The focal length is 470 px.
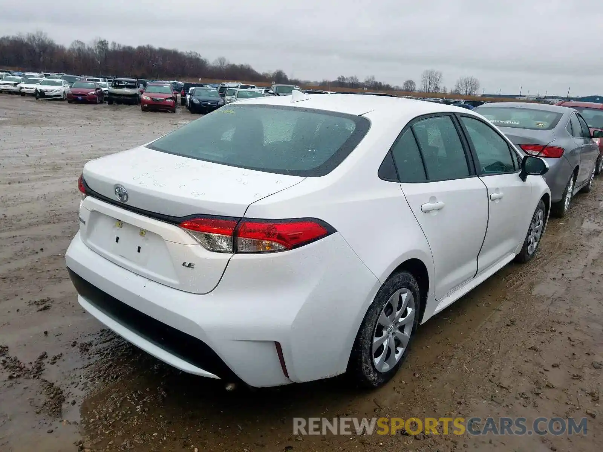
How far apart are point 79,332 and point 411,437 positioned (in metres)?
2.29

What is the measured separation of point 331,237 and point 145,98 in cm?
2515

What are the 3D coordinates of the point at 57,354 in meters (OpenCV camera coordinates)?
(-1.55, 0.82, 3.00)

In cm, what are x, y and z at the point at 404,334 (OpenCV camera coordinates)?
(63, 67, 291)

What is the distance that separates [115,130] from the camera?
628 inches

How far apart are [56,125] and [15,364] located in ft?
51.9

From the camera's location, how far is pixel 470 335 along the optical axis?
3533mm

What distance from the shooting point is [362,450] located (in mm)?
2365

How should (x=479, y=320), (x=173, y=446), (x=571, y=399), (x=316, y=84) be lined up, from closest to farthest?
(x=173, y=446), (x=571, y=399), (x=479, y=320), (x=316, y=84)

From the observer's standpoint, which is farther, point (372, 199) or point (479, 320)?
point (479, 320)

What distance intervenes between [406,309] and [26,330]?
256 centimetres

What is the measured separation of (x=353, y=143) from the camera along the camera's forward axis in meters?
2.63

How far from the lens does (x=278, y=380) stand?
2256mm

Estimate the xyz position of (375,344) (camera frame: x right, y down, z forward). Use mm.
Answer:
(417, 665, 2650)

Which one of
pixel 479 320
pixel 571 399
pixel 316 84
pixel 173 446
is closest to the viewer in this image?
pixel 173 446

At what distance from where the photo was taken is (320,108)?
3.10m

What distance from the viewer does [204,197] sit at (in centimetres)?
214

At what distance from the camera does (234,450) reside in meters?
2.31

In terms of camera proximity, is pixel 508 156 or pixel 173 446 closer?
pixel 173 446

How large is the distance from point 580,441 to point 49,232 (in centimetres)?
504

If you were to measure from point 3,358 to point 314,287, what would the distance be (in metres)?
2.11

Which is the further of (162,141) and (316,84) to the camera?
(316,84)

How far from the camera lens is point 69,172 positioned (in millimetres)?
8148
